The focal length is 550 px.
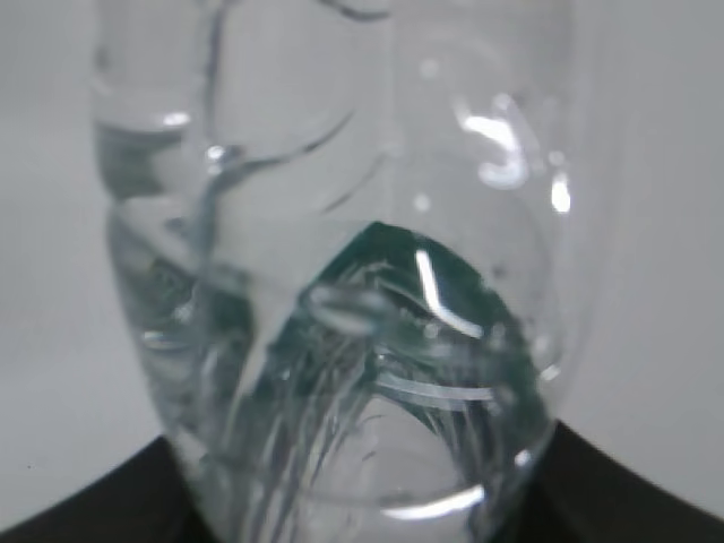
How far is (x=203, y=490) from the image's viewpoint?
0.237 ft

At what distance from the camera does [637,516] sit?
62mm

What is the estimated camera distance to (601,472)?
7.3 cm

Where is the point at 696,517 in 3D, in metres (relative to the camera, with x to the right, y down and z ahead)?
(0.037, 0.030, 0.062)

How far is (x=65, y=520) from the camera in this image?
6.3 cm

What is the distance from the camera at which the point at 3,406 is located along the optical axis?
0.800 feet

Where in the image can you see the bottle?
[341, 284]

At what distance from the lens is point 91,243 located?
0.918 ft

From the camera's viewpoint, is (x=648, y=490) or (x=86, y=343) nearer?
(x=648, y=490)

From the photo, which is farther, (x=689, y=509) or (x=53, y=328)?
(x=53, y=328)

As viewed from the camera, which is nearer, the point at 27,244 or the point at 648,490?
the point at 648,490

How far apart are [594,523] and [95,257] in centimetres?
27.8

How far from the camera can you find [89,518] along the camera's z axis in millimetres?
63

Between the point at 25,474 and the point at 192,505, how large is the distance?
9.89 inches

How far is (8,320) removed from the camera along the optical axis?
0.784 ft

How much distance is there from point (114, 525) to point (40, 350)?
0.233 metres

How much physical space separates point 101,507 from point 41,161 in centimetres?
21.8

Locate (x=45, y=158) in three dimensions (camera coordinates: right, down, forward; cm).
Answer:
(-13.9, -4.0, 24.3)
